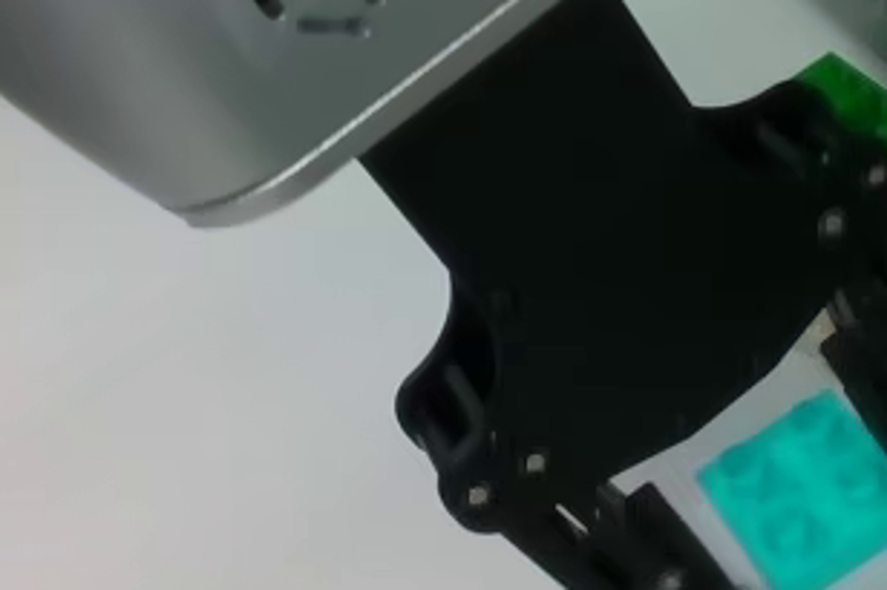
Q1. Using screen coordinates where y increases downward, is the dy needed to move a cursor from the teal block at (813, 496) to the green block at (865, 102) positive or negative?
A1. negative

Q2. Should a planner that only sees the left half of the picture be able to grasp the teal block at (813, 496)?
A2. no

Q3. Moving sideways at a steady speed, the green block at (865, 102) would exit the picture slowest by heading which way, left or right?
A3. left

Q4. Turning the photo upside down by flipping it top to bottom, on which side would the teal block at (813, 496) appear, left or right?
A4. right

